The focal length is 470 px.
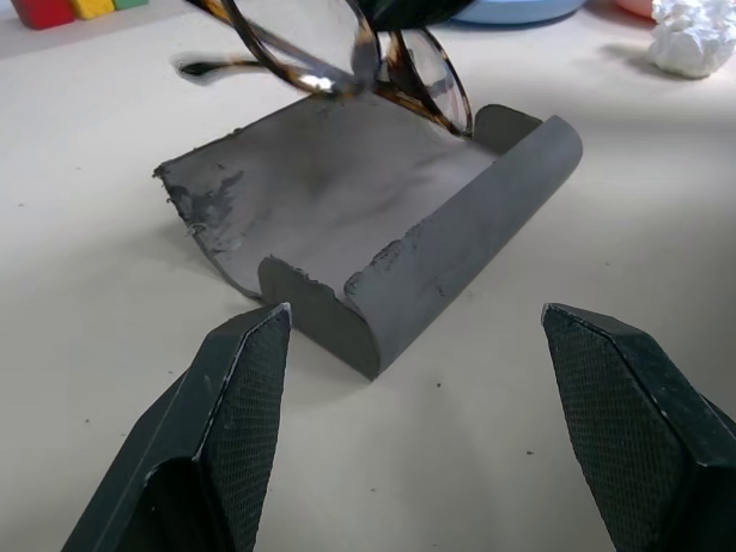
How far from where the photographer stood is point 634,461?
0.066 meters

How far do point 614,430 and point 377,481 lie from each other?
79 mm

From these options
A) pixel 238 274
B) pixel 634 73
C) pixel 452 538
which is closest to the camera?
pixel 452 538

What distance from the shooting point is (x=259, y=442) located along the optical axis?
0.077 meters

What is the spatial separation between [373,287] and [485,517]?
0.070m

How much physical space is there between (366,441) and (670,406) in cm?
9.7

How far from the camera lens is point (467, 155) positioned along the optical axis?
241 millimetres

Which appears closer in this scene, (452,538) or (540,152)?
(452,538)

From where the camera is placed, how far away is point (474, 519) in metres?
0.123

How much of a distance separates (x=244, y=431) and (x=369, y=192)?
0.535 feet

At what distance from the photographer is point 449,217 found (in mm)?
167

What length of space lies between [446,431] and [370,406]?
26 mm

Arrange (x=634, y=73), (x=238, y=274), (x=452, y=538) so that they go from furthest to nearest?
(x=634, y=73)
(x=238, y=274)
(x=452, y=538)

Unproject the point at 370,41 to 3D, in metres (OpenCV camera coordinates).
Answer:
(0.001, -0.078, 0.156)

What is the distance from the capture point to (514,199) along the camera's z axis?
19.4cm

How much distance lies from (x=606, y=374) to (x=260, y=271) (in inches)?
4.69

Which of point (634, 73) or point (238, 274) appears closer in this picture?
point (238, 274)

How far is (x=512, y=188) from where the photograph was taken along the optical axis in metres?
0.194

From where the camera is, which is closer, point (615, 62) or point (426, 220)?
point (426, 220)

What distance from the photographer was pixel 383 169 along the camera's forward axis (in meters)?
0.229

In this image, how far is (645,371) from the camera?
2.69 inches

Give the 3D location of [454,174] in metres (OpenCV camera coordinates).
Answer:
(0.042, -0.050, 0.230)

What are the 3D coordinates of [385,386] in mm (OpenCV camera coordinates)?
(6, 38, 161)
